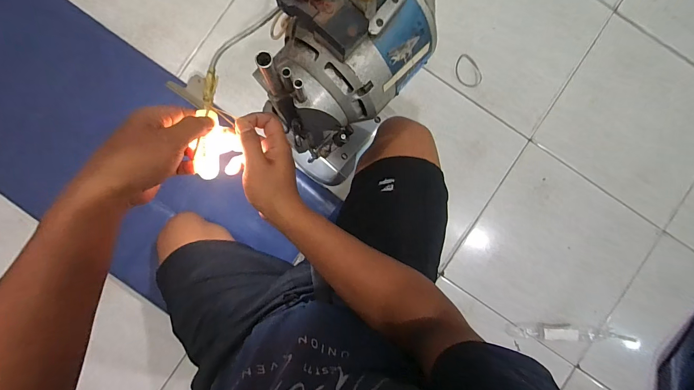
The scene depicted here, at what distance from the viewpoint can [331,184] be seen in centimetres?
80.2

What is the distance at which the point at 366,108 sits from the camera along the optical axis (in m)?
0.386

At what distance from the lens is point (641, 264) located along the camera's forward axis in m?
0.803

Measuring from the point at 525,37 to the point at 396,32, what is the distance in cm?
60.9

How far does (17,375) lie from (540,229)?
0.929 metres

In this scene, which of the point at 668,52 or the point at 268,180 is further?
the point at 668,52

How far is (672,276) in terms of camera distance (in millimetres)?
794

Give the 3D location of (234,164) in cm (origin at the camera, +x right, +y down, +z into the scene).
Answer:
(-13.8, -3.7, 39.5)

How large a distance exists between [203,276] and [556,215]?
823mm

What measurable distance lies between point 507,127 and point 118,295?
101.7cm

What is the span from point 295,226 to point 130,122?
0.616 ft

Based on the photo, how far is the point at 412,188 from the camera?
1.746 ft

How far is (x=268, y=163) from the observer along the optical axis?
363mm

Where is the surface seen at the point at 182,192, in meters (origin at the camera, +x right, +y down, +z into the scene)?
(-0.392, -0.005, 0.772)

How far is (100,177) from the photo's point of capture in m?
0.269

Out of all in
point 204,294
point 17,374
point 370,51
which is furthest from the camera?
point 204,294

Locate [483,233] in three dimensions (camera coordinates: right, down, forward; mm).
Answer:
(335, 95, 798)

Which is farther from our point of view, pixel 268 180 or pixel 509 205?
pixel 509 205

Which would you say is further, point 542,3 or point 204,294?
point 542,3

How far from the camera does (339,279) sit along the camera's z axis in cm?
38.2

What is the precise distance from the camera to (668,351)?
0.783 meters

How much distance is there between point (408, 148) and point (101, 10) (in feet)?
2.707

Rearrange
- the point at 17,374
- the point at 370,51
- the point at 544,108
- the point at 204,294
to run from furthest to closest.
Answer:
the point at 544,108 > the point at 204,294 > the point at 370,51 > the point at 17,374
